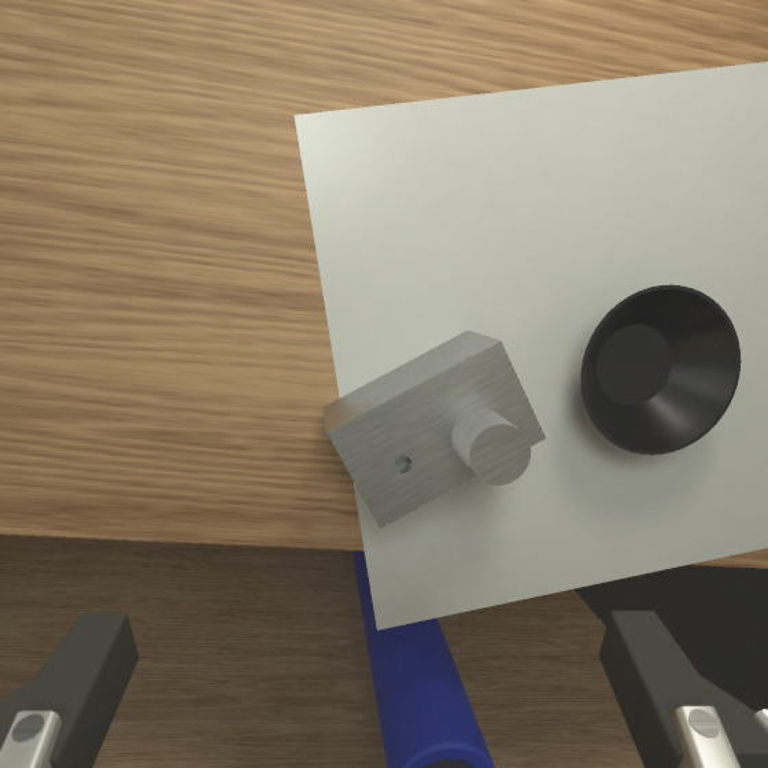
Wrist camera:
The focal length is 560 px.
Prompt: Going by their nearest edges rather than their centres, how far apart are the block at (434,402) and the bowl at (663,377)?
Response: Roughly 4.5cm.

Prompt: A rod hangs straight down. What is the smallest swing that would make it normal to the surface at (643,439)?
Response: Roughly 54 degrees.

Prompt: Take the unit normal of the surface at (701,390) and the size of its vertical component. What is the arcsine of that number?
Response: Roughly 38 degrees.

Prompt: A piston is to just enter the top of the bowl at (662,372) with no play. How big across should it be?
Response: Roughly 11.7cm.

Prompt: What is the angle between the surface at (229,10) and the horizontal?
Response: Roughly 0 degrees.

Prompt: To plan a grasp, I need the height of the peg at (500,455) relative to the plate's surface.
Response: Roughly 4.0cm.

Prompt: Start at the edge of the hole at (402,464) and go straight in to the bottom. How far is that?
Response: Roughly 1.5cm.

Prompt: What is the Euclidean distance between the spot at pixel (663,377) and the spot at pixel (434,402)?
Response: Roughly 21.1cm.

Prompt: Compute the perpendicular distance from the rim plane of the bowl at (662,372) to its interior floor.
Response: Roughly 3.5cm.

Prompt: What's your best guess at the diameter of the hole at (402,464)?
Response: Roughly 1.1cm.

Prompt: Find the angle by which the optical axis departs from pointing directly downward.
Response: Roughly 13 degrees.

